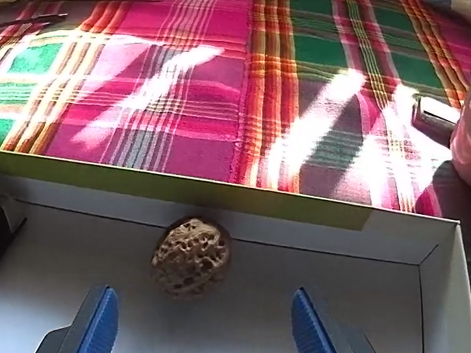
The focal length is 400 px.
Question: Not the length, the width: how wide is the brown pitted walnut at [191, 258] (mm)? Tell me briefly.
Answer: The breadth of the brown pitted walnut at [191, 258] is about 25 millimetres.

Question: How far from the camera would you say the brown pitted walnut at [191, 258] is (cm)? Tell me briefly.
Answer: From the lens, the brown pitted walnut at [191, 258] is about 13.2 centimetres away.

